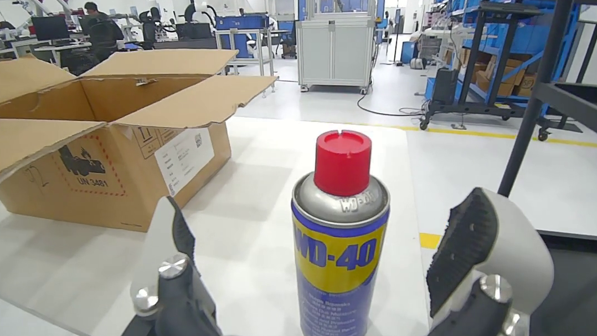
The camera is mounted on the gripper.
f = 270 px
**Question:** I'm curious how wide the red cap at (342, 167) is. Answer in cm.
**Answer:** 3.1

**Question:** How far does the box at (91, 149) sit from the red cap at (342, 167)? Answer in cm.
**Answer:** 31.2

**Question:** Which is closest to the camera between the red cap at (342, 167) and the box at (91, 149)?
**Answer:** red cap

